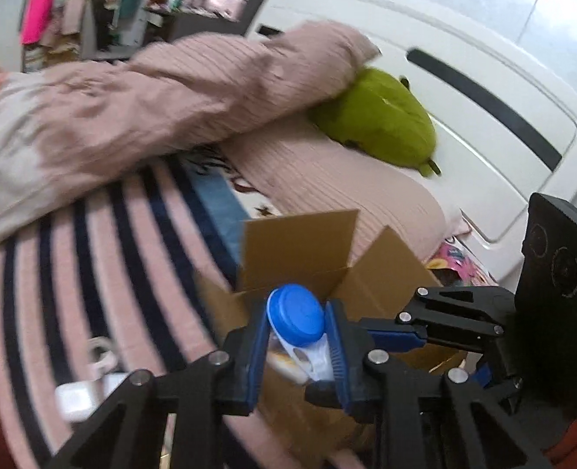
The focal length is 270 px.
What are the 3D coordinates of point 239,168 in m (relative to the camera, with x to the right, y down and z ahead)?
(-0.101, -0.136, 0.532)

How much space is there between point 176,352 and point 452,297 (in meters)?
0.28

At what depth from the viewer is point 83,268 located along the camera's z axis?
0.28m

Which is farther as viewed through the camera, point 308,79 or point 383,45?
point 383,45

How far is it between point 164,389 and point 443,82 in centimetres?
82.4

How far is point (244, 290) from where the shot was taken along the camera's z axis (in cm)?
23.2

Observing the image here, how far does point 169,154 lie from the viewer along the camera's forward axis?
0.52m

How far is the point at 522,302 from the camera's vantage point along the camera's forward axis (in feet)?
0.34

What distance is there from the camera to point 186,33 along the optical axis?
935 millimetres

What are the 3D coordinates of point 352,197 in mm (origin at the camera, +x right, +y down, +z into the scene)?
(112, -64, 453)

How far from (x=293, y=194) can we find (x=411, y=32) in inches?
25.99

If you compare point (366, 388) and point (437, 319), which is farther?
point (437, 319)

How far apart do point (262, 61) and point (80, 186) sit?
343 mm

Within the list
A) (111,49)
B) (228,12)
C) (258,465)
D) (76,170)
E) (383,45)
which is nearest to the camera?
(258,465)

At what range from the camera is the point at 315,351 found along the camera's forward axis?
0.10 metres

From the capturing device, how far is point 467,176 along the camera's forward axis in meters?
0.57

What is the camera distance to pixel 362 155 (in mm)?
614

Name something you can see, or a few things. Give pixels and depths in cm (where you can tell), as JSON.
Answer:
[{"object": "green plush", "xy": [381, 121], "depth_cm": 54.3}, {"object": "cardboard box", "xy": [298, 247], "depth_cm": 24.4}, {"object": "bed", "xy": [80, 256], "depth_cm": 29.0}, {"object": "white case", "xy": [74, 399]}]
